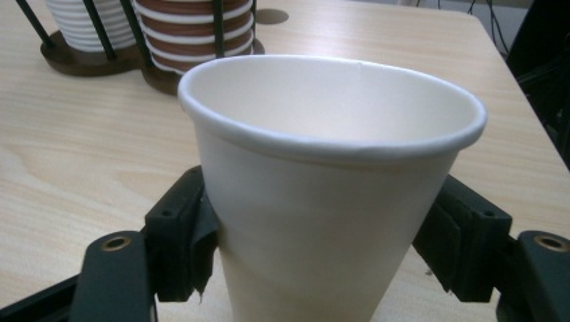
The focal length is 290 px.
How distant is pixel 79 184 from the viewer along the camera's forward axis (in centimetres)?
17.1

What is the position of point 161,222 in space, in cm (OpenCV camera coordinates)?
(-2.7, 1.3, 6.4)

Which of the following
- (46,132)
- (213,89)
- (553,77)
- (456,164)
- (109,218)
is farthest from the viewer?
(553,77)

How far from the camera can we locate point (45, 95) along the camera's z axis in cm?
23.2

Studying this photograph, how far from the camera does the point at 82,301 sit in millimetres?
47

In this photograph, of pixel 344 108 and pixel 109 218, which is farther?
pixel 109 218

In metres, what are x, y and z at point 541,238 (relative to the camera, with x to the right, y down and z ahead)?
(0.054, 0.016, 0.061)

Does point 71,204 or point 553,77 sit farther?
point 553,77

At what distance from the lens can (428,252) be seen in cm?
8.2

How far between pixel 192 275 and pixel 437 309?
0.360 feet

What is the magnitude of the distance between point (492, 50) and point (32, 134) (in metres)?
0.408

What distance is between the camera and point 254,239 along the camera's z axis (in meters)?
0.065

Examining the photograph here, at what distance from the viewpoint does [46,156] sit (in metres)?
0.186

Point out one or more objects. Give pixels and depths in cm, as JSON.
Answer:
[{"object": "white paper cup", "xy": [330, 195], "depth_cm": 5.2}]

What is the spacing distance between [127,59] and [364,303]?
10.43 inches

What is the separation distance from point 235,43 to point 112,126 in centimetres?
10.8

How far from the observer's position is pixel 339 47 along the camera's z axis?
0.969 feet

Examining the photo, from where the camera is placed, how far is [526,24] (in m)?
0.997
